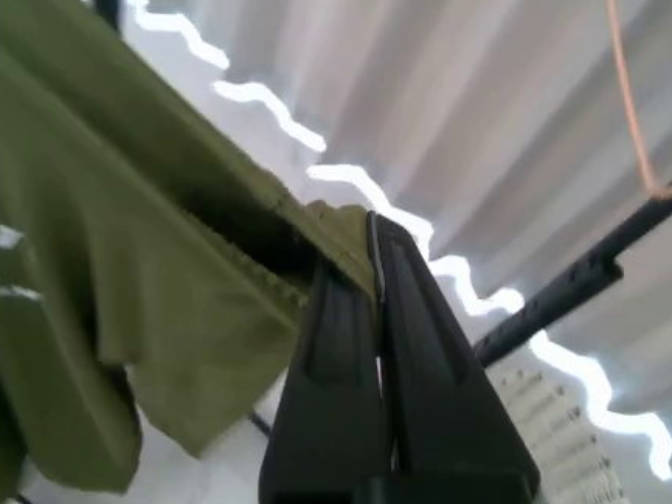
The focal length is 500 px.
Question: Relative to the camera, is pixel <647, 248> nearer than pixel <208, 13>?
Answer: yes

Question: Relative to the camera, is pixel <585, 323> nearer than pixel <245, 469>?
Answer: no

Question: Relative to the camera, is pixel <612, 179> nearer than pixel <474, 272>?
Answer: yes

Question: Tell me the distance between the camera and pixel <647, 110>.
Answer: 38.3 inches

